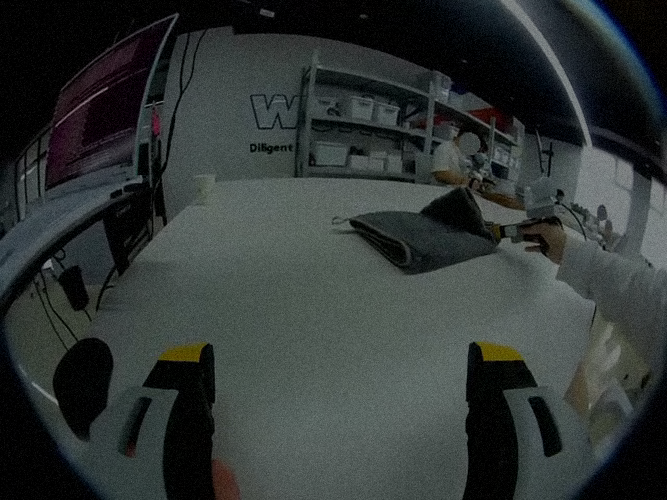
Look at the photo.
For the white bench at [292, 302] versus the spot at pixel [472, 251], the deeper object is the spot at pixel [472, 251].
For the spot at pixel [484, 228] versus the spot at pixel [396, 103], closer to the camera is the spot at pixel [484, 228].
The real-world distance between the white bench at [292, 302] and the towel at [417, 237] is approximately eight inches.
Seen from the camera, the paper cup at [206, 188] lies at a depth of twenty-one inches.
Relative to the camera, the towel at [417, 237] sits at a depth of thirteen inches.
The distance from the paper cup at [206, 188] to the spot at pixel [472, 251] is twenty-six inches.
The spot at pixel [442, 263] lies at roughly twelve inches from the camera.
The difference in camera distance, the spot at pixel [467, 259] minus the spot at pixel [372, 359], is seven inches.
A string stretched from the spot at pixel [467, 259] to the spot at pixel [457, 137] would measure sixty-nine inches.
